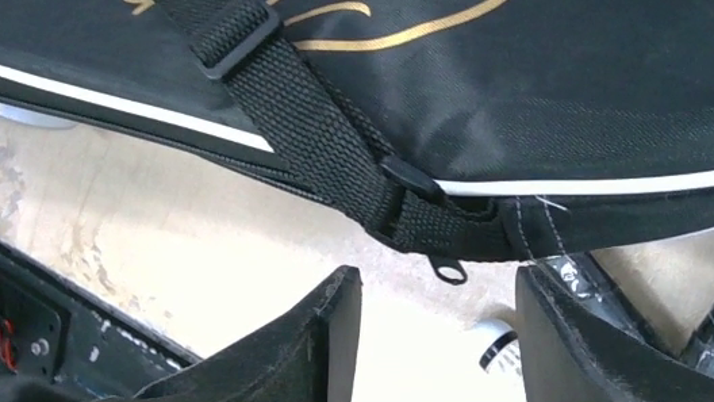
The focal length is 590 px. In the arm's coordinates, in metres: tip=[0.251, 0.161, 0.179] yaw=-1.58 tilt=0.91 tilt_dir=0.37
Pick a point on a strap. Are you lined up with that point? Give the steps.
Strap: pixel (326, 141)
Where the gripper would land, going straight down: (581, 222)
Error right in the image ≈ -0.016 m
Error up in the image ≈ 0.033 m
Image right, in the arm's axes = (cos(yaw), sin(yaw)) = (cos(-1.58), sin(-1.58)) = (-0.009, -1.000)
Image up, in the arm's axes = (-sin(yaw), cos(yaw)) = (1.000, -0.009)
Move = error right × image right + error up × image up = -0.016 × (-0.009, -1.000) + 0.033 × (1.000, -0.009) = (0.033, 0.016) m
New position = tip + move = (0.251, 0.161) + (0.033, 0.016) = (0.284, 0.177) m
Distance to move = √(0.033² + 0.016²) = 0.037 m
Lined up (within 0.02 m)? 0.037 ≥ 0.02, so no
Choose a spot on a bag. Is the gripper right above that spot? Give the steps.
Bag: pixel (541, 69)
Where the gripper would land, going straight down: (581, 222)
Error right in the image ≈ 0.026 m (measured in the arm's xy plane; from this camera angle, the point appears left of the landing spot)
Error up in the image ≈ 0.050 m
Image right, in the arm's axes = (cos(yaw), sin(yaw)) = (cos(-1.58), sin(-1.58)) = (-0.009, -1.000)
Image up, in the arm's axes = (-sin(yaw), cos(yaw)) = (1.000, -0.009)
Move = error right × image right + error up × image up = 0.026 × (-0.009, -1.000) + 0.050 × (1.000, -0.009) = (0.050, -0.026) m
New position = tip + move = (0.251, 0.161) + (0.050, -0.026) = (0.301, 0.135) m
Distance to move = √(0.050² + (-0.026)²) = 0.056 m
Lined up (within 0.02 m)? 0.056 ≥ 0.02, so no
